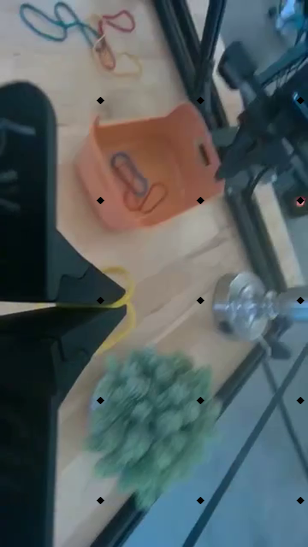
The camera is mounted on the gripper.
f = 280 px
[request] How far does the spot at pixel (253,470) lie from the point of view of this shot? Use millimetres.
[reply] 2065 millimeters.
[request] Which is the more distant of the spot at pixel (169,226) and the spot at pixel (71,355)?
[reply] The spot at pixel (169,226).
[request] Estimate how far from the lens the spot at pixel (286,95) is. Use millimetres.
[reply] 288 millimeters.
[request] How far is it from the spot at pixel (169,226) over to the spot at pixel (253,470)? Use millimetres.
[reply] 2345 millimeters.
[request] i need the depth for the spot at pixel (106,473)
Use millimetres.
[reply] 258 millimeters.
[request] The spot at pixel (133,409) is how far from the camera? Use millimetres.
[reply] 266 millimeters.
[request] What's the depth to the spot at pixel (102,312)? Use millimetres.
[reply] 83 millimeters.
